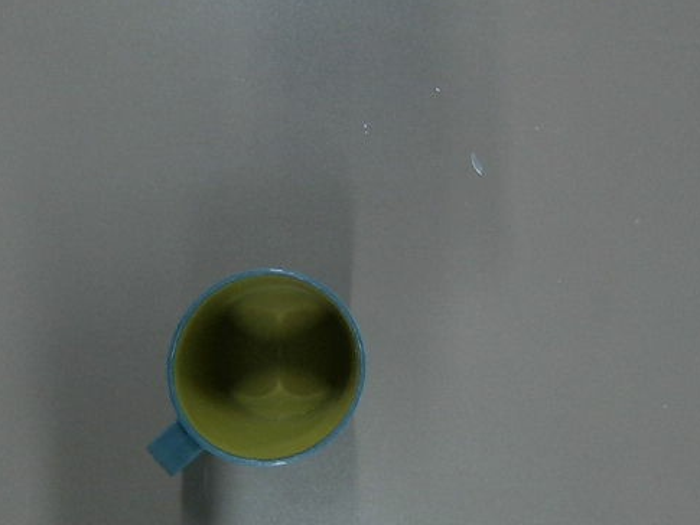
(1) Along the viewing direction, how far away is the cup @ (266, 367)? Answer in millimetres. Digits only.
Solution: 381
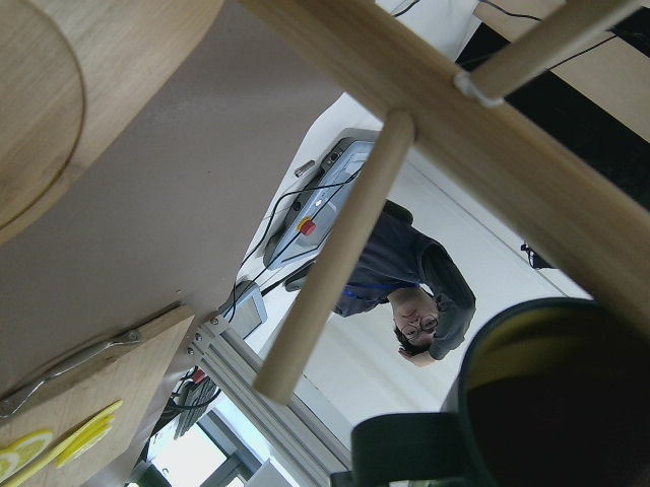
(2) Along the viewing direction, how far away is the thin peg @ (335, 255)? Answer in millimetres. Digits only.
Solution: 117
